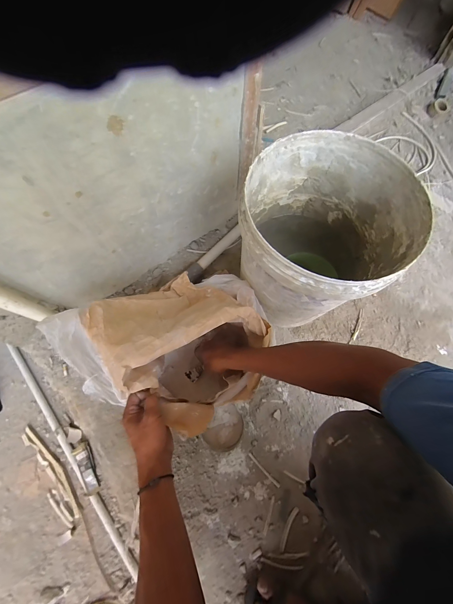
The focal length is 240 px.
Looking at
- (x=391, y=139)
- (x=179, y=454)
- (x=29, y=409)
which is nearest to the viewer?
(x=179, y=454)

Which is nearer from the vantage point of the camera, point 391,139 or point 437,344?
point 437,344

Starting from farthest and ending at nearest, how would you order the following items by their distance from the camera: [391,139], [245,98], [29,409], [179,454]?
[391,139] > [29,409] > [179,454] > [245,98]

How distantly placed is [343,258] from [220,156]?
401 millimetres

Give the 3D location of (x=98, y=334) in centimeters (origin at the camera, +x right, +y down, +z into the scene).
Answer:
(-24.0, 6.2, 45.7)

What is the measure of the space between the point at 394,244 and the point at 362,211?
120mm

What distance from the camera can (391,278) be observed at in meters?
0.377

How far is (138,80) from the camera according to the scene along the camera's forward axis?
0.357 m

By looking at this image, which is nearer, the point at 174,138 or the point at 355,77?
the point at 174,138

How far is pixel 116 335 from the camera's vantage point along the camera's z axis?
0.447 m

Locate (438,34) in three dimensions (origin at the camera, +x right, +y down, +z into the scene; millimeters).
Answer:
(1008, -1269, 1157)

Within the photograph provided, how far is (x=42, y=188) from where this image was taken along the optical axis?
1.258 ft

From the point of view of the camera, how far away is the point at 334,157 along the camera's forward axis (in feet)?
1.634

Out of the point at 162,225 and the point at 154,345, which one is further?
the point at 162,225

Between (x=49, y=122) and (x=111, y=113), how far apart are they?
0.085m

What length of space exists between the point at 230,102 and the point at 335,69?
102.4cm

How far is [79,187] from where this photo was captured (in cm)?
41.7

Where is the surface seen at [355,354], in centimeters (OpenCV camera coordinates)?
(18.0, 7.3, 34.0)

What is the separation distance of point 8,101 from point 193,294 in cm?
42.4

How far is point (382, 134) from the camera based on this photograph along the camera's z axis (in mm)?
984

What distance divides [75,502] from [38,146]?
0.747 meters

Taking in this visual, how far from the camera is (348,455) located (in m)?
0.258

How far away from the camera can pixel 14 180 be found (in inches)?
13.89
